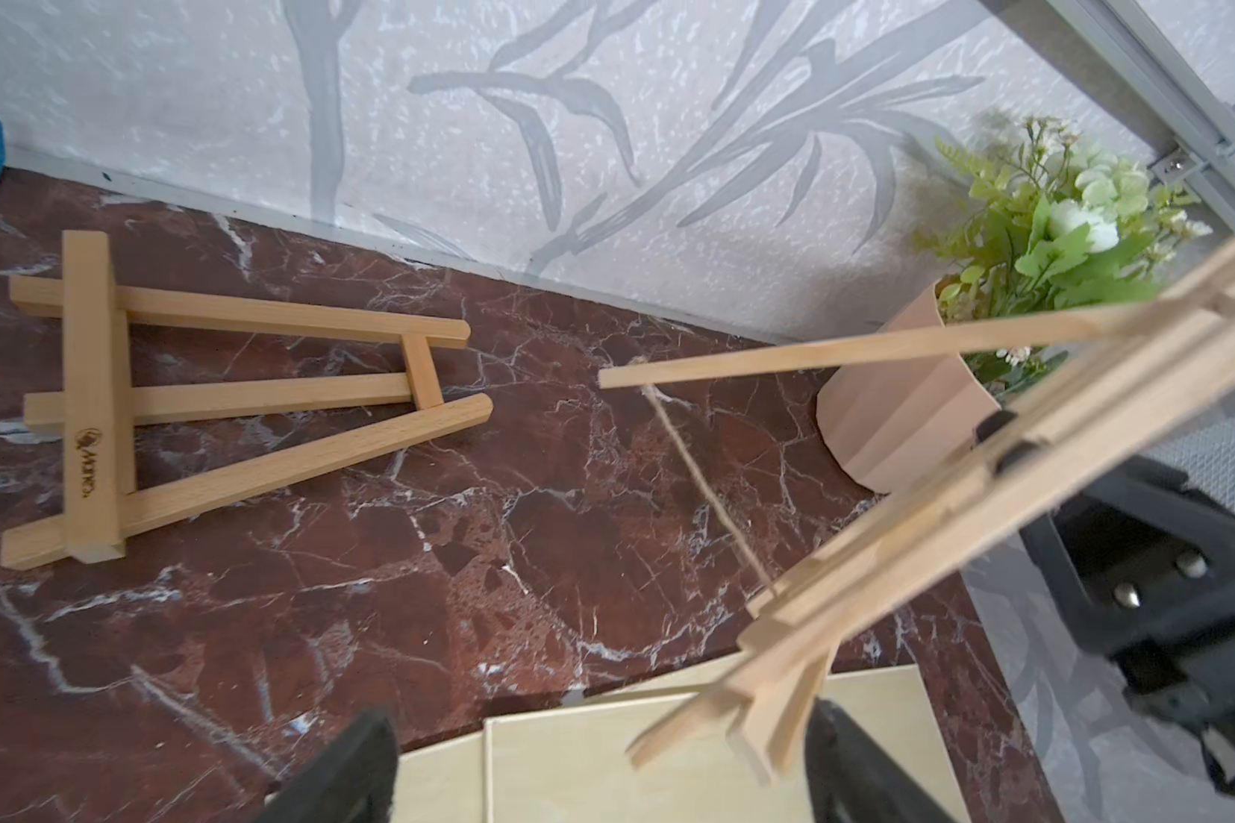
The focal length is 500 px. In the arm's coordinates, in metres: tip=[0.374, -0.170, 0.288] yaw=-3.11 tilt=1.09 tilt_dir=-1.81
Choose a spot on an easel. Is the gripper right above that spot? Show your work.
Easel: at (95, 412)
Going straight down, the gripper lands at: (396, 762)
Error right in the image ≈ -0.192 m
Error up in the image ≈ 0.150 m
Image right, in the arm's axes = (cos(yaw), sin(yaw)) = (cos(-3.11), sin(-3.11)) = (-1.000, -0.032)
Image up, in the arm's axes = (-sin(yaw), cos(yaw)) = (0.032, -1.000)
Move = error right × image right + error up × image up = -0.192 × (-1.000, -0.032) + 0.150 × (0.032, -1.000) = (0.197, -0.144) m
Target = tip + move = (0.374, -0.170) + (0.197, -0.144) = (0.571, -0.314) m
Length of the move = √(0.197² + (-0.144)²) = 0.244 m
Lined up (within 0.02 m)? 0.244 ≥ 0.02, so no
